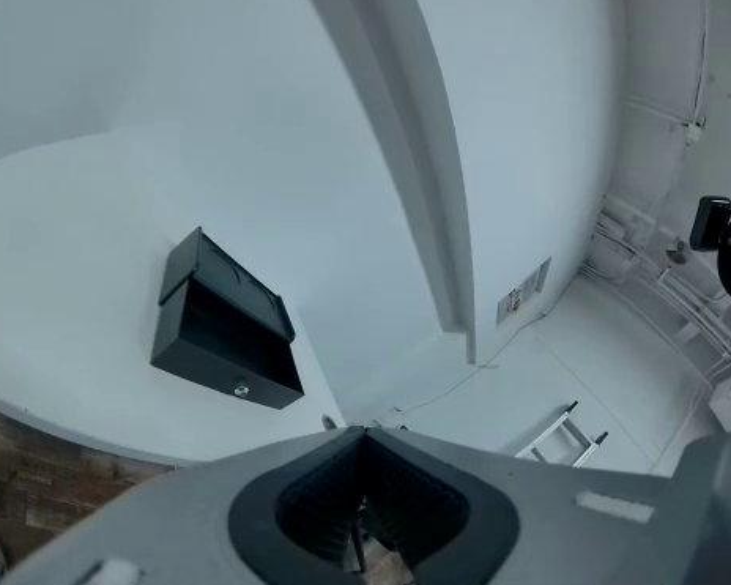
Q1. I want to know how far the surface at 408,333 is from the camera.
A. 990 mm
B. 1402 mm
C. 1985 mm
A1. B. 1402 mm

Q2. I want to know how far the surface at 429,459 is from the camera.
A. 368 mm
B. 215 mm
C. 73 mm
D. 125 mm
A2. C. 73 mm

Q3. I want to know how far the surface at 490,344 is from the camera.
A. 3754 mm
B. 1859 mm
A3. B. 1859 mm

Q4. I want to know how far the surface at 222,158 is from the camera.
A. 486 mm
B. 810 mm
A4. A. 486 mm

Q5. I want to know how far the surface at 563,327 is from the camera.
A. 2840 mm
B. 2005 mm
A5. B. 2005 mm

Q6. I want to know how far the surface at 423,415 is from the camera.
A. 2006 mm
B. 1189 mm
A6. A. 2006 mm

